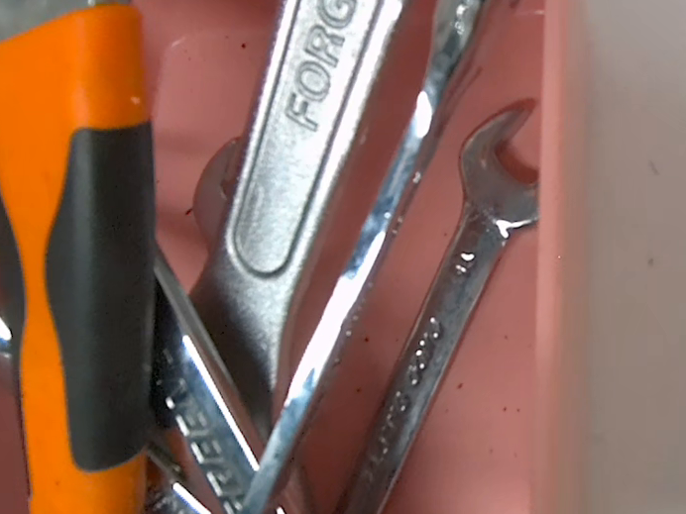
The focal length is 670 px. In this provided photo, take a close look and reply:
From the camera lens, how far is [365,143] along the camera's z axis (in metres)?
0.12

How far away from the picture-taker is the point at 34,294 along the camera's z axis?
0.416 ft

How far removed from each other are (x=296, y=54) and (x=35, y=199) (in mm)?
47

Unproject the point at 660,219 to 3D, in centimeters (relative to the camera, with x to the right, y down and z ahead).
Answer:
(8.0, -0.9, 15.6)

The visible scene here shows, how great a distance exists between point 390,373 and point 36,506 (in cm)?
7.5

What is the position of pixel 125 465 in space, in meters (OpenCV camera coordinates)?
(-0.035, 0.033, 0.133)

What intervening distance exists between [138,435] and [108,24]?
65 millimetres

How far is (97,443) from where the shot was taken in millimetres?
130

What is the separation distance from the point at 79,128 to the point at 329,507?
0.11 meters

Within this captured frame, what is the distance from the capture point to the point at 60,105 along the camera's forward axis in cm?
11.8

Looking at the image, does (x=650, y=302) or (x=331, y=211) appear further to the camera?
(x=650, y=302)

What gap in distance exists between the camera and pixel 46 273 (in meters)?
0.12

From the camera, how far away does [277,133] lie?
0.399ft

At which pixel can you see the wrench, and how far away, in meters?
[74,263], 0.122 meters

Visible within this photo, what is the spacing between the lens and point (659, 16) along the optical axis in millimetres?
161

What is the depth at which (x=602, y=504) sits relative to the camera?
6.14 inches

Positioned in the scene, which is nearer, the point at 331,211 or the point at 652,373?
the point at 331,211
